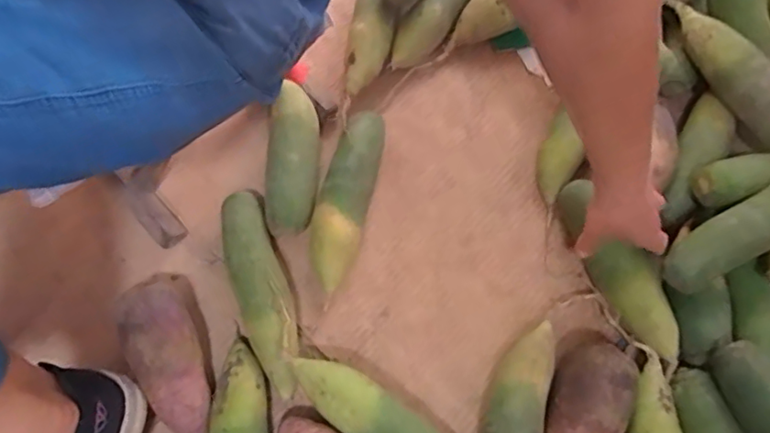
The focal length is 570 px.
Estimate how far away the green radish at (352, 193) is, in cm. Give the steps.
Opposite edges: (373, 111), (327, 297)
Physical size ≈ 21.3 cm
Size in the image = sqrt((373 - 327)^2 + (297 - 111)^2) = 192 px
Distance from the camera = focal length * physical size / size in the image = 570 * 21.3 / 192 = 63.2 cm
